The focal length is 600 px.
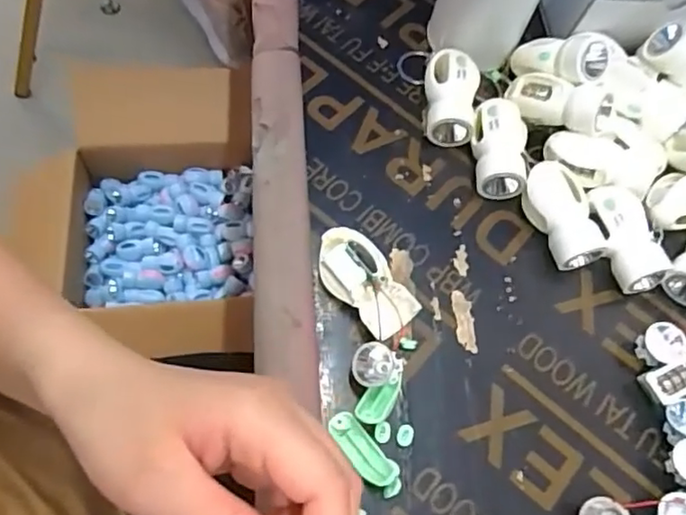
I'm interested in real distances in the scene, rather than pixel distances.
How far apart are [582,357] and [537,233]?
81 millimetres

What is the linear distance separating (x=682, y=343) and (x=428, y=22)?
0.275 meters

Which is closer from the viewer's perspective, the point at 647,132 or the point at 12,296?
the point at 12,296

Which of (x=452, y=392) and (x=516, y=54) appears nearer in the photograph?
(x=452, y=392)

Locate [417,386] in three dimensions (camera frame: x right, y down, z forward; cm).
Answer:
(4.0, 7.0, 32.6)

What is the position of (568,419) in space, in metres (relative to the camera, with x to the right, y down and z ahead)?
(0.123, 0.088, 0.326)

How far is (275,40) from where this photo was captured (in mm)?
405

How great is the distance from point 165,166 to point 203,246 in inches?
6.72

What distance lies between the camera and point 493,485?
30.7 centimetres

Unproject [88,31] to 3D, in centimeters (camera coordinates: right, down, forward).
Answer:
(-59.1, -52.4, 139.4)

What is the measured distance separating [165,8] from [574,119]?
1189mm

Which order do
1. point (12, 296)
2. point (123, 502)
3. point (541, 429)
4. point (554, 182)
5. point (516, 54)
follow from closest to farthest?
point (123, 502), point (12, 296), point (541, 429), point (554, 182), point (516, 54)

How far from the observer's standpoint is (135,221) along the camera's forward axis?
1012mm

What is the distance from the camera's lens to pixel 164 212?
1.019 meters

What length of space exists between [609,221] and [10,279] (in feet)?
1.091

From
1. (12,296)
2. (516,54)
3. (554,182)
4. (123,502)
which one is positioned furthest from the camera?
(516,54)

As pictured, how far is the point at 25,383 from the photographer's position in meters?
0.259

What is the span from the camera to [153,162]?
104.3 cm

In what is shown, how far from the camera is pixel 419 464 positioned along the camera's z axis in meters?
0.307

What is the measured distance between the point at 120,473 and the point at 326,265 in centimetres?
15.8

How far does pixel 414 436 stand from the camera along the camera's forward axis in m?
0.312

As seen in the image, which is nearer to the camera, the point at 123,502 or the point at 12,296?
the point at 123,502

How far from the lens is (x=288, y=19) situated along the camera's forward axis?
41.9 centimetres
